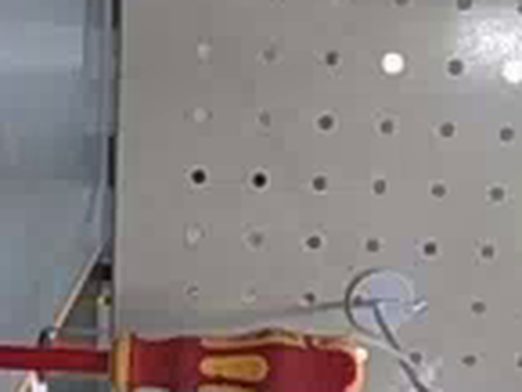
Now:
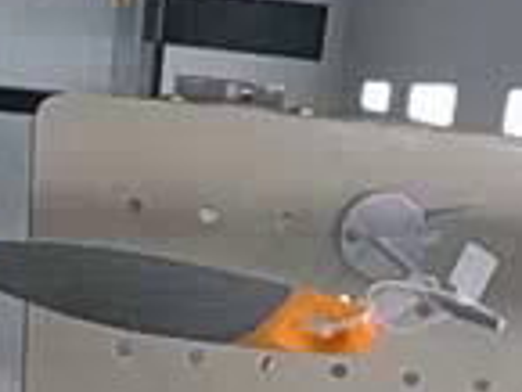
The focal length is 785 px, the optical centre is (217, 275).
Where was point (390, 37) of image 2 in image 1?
hidden
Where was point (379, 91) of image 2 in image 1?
hidden
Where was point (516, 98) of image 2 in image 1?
hidden
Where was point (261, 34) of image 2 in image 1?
hidden
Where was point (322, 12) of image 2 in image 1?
out of view
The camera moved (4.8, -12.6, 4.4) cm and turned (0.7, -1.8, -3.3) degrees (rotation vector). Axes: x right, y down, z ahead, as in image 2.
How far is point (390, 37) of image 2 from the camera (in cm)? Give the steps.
Match in image 1: hidden, so can't triangulate
Depth by eye ~ 472.9 cm
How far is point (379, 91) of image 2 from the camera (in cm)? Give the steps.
Match in image 1: hidden, so can't triangulate
Depth by eye ~ 480.5 cm
